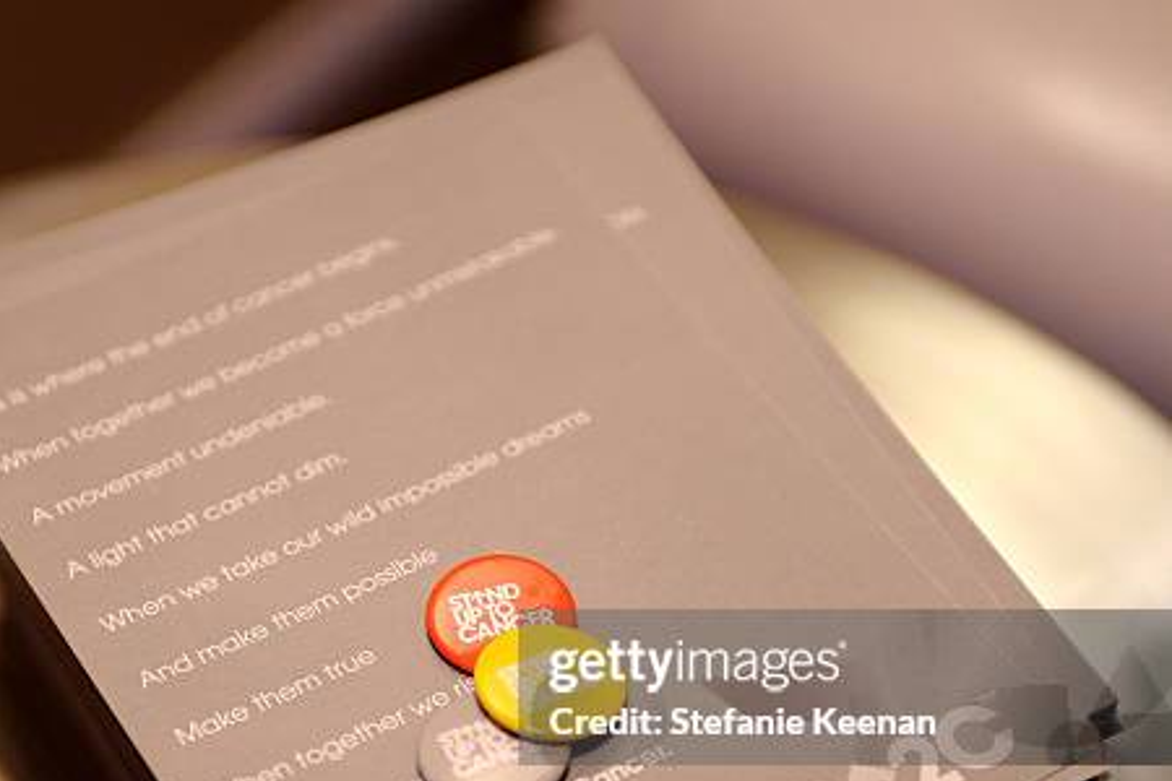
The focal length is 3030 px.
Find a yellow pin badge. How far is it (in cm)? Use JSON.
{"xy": [543, 683], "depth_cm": 51.2}
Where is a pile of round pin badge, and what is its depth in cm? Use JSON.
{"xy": [506, 683], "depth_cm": 51.2}
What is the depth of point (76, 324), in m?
0.565
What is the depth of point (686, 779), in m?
0.509
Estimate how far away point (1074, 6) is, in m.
0.654
